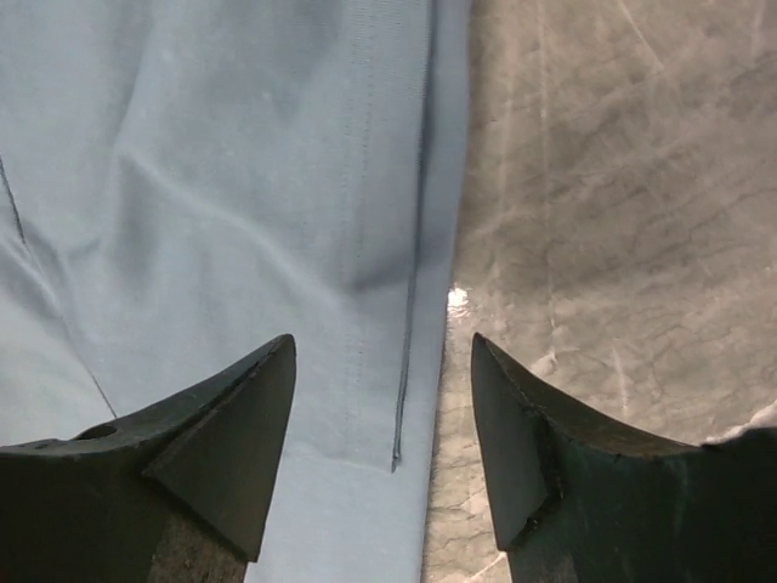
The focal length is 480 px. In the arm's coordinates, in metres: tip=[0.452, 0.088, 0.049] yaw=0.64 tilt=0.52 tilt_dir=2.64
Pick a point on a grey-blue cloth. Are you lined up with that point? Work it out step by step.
Grey-blue cloth: at (233, 173)
Spot straight below the gripper: (405, 304)
Error right in the image ≈ -0.064 m
Error up in the image ≈ 0.046 m
Image right, in the arm's axes = (cos(yaw), sin(yaw)) = (cos(0.64), sin(0.64)) = (0.802, 0.597)
Image up, in the arm's axes = (-sin(yaw), cos(yaw)) = (-0.597, 0.802)
Move = error right · image right + error up · image up = -0.064 · (0.802, 0.597) + 0.046 · (-0.597, 0.802) = (-0.079, -0.001) m
New position = tip + move = (0.452, 0.088) + (-0.079, -0.001) = (0.373, 0.087) m
Distance to move = √((-0.079)² + (-0.001)²) = 0.079 m
Lined up (within 0.02 m)? 0.079 ≥ 0.02, so no
